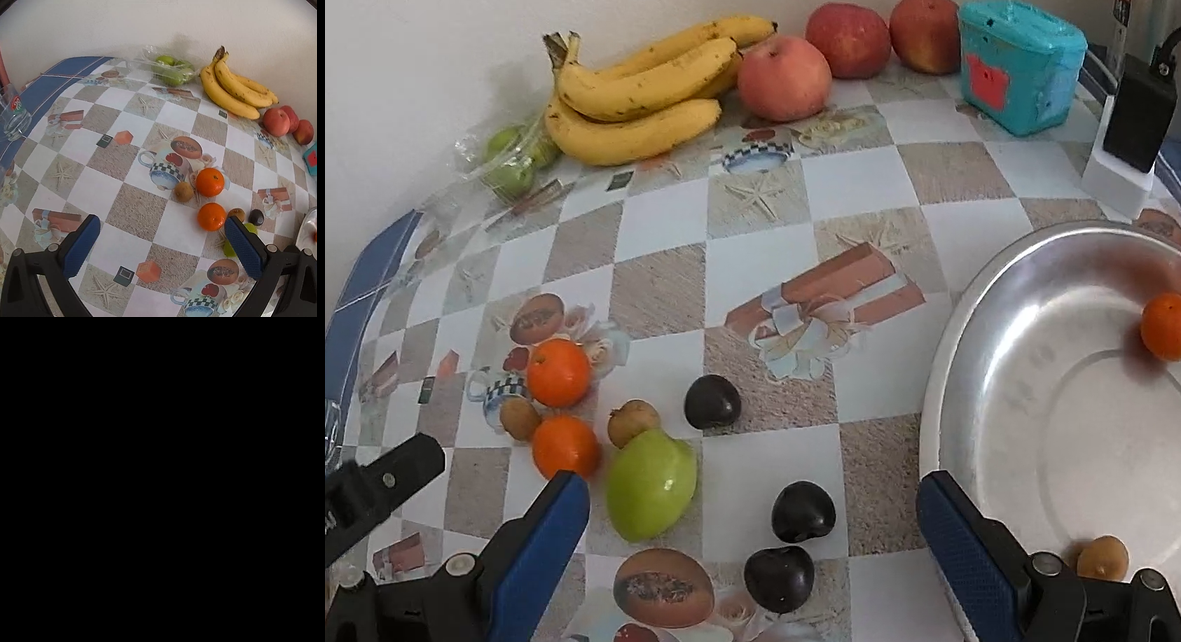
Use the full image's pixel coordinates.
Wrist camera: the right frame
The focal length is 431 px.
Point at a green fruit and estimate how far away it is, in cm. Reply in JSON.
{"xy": [650, 483], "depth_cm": 17.0}
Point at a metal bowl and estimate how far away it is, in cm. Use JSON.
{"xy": [982, 365], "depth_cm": 17.4}
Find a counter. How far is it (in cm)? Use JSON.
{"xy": [863, 190], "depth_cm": 24.5}
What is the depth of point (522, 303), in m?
0.290
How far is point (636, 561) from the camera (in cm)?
18.8
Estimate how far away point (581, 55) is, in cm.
34.5
